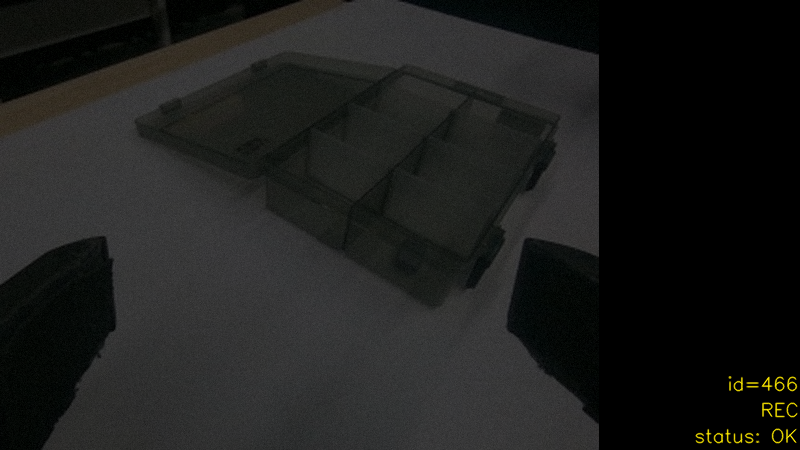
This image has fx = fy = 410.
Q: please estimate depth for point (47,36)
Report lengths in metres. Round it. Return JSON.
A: {"value_m": 1.43}
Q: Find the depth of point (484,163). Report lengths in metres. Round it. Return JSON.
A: {"value_m": 0.27}
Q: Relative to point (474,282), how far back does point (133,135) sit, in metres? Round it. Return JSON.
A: {"value_m": 0.09}
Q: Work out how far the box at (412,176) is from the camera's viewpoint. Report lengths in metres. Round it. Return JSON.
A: {"value_m": 0.25}
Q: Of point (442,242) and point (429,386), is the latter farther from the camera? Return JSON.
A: {"value": false}
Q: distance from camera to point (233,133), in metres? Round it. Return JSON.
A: {"value_m": 0.33}
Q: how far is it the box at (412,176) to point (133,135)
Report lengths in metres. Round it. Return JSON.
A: {"value_m": 0.22}
